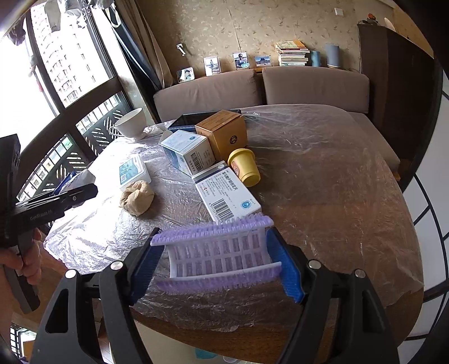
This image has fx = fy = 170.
Prompt: Edge to edge, how wide is the yellow cup? In centimetres, please. Just the number.
Response: 3

Prompt: How far back from the lens is the medicine box seen at (226, 198)? In centimetres, please. Just the number.
Response: 19

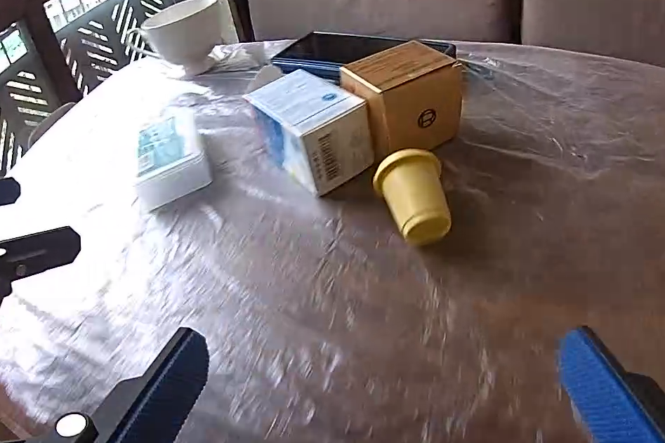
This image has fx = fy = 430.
Prompt: How far back from the lens is the yellow cup? In centimetres, please. Just the number.
Response: 22

